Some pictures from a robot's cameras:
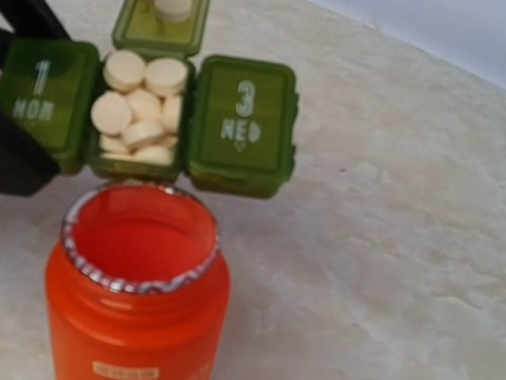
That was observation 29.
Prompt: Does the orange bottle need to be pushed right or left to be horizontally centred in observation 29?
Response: right

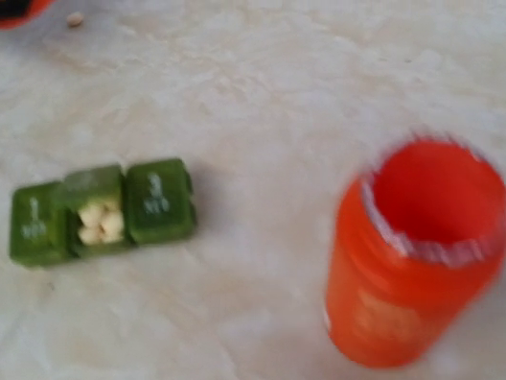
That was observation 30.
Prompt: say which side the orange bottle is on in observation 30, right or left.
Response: right

